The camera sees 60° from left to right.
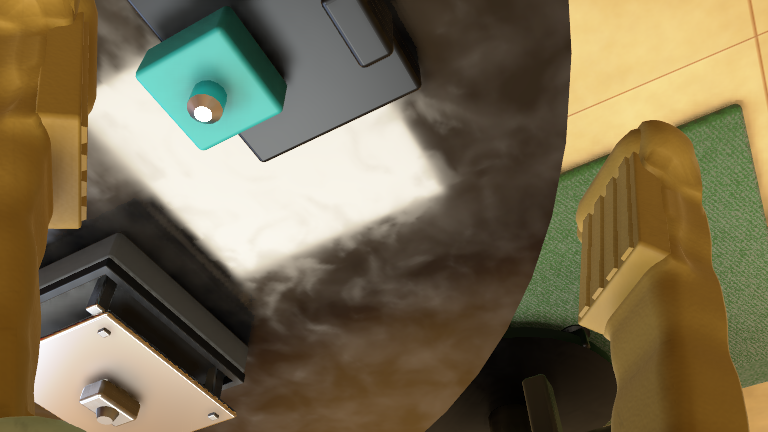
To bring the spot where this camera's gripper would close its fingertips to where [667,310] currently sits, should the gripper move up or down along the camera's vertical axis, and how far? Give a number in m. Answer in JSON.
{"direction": "down", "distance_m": 0.036}

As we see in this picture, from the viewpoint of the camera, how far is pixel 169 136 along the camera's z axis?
0.382 meters

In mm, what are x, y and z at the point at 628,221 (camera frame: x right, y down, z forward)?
(42, 1, 115)

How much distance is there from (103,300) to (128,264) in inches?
1.11

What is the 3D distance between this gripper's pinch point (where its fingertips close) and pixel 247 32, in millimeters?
199

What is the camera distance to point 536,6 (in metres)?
0.334

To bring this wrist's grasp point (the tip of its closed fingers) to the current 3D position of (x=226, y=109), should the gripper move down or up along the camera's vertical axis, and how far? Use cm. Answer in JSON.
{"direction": "up", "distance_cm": 2.9}

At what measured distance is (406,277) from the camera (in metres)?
0.462

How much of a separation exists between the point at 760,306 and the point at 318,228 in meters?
1.568

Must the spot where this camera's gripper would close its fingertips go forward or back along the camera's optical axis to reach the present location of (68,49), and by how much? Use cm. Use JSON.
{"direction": "back", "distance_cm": 3.3}

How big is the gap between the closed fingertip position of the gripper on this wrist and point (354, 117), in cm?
21.8

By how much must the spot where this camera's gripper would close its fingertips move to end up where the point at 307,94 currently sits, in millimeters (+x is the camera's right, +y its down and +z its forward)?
(-35, -40, 206)

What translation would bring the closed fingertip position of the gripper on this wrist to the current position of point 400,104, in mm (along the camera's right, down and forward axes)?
(13, -40, 236)

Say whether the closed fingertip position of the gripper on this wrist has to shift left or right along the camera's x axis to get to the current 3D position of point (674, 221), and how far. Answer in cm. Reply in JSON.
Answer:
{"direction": "right", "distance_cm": 5.4}

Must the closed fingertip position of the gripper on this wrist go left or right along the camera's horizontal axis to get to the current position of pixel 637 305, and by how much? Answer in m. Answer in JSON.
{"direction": "right", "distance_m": 0.045}

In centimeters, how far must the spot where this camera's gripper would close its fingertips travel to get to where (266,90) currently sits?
18.6

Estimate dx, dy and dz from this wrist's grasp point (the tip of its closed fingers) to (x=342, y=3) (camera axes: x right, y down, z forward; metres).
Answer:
(-0.013, -0.064, 0.135)

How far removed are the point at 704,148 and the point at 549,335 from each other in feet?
1.857

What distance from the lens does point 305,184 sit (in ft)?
1.334

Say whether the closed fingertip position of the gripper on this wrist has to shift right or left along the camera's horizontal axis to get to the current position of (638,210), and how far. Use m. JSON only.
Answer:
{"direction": "right", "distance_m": 0.047}
